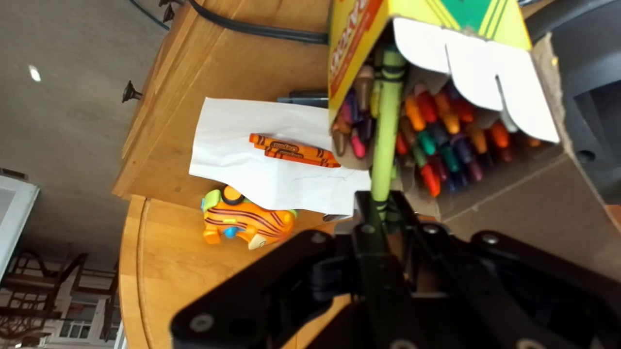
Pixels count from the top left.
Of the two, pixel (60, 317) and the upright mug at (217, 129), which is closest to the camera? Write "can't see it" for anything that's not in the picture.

can't see it

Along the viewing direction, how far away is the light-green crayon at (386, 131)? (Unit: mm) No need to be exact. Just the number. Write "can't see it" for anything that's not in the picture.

136

